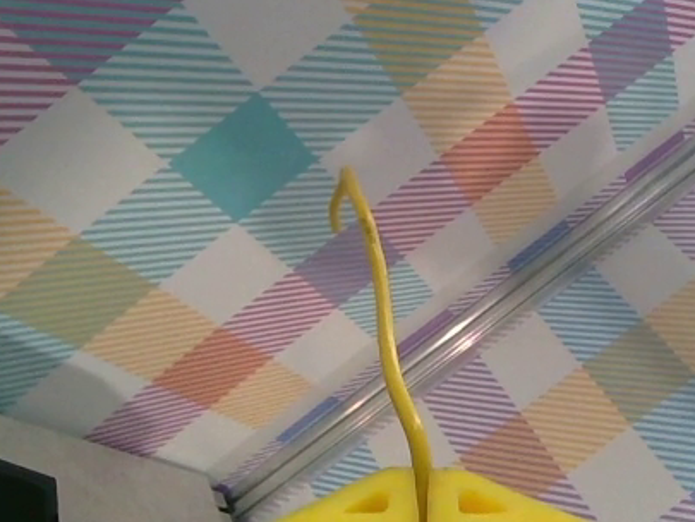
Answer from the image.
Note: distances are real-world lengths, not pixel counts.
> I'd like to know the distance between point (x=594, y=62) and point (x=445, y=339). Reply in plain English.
About 363 mm, straight-line.
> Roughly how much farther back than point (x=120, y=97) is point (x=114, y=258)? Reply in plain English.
84 mm more distance.
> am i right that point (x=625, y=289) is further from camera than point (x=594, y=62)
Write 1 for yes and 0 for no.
1
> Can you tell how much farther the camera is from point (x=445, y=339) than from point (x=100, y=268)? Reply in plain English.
It's 257 mm farther away.
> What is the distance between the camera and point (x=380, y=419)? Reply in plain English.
About 833 mm from the camera.
